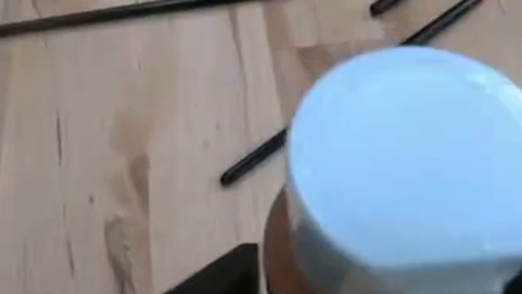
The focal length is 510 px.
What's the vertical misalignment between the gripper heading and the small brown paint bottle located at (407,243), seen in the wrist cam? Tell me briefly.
The small brown paint bottle located at (407,243) is 32 mm up.
